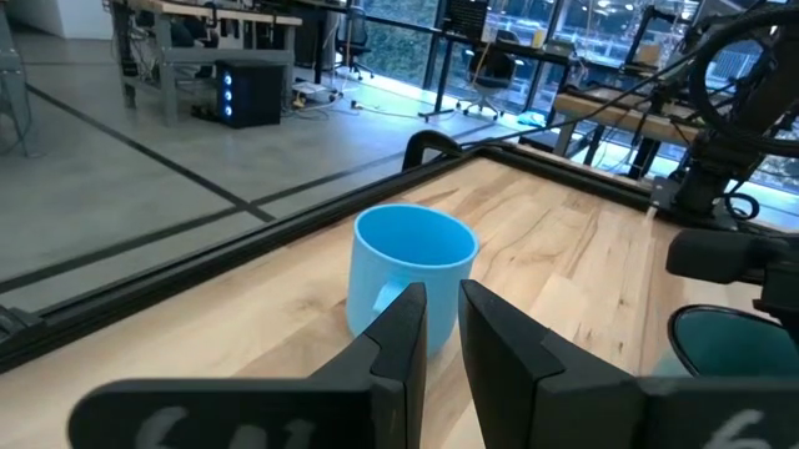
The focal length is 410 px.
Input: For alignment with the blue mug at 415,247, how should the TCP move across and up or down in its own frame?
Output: left 0.002 metres and down 0.070 metres
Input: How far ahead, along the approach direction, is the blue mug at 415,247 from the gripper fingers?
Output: approximately 0.204 metres
